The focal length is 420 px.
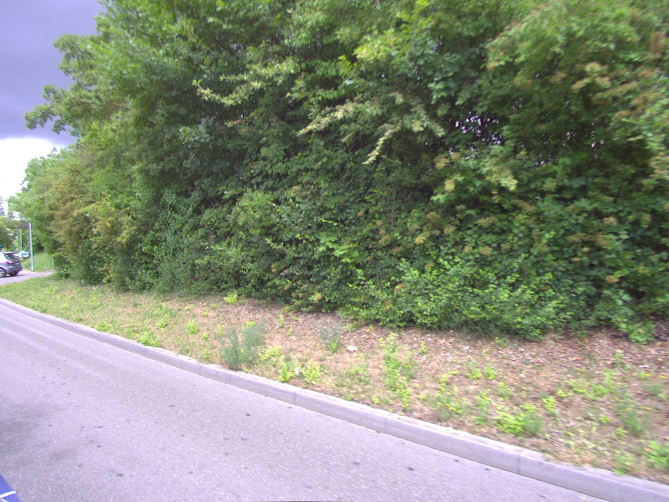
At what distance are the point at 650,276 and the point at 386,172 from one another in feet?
10.2

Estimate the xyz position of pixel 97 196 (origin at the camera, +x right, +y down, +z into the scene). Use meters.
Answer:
(-6.54, -1.46, 11.07)

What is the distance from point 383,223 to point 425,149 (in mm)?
1094

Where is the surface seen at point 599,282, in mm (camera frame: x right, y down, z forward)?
(2746, 318, 4553)

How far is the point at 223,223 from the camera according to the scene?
8.26 metres

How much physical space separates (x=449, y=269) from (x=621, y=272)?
5.71ft

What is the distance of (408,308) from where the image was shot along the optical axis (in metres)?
5.52

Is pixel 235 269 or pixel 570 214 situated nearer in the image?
pixel 570 214

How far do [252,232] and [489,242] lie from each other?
3956 millimetres

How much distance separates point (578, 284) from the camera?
4.61 meters

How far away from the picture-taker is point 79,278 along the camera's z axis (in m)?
13.2

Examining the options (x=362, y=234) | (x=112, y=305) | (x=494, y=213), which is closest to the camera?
(x=494, y=213)

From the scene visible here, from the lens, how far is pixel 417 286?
554 centimetres

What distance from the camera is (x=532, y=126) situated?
4.50 m

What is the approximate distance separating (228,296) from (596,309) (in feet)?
19.6

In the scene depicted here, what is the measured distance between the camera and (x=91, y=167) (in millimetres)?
15189

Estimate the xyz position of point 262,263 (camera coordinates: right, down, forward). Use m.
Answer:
(-1.28, 0.22, 7.33)

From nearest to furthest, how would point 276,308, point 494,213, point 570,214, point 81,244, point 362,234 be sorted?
1. point 570,214
2. point 494,213
3. point 362,234
4. point 276,308
5. point 81,244

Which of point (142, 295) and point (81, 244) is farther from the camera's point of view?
point (81, 244)

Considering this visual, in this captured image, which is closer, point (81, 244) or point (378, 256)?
point (378, 256)

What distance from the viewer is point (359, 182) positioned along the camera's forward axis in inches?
242

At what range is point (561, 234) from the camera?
15.2 feet

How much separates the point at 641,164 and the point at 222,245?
22.7ft
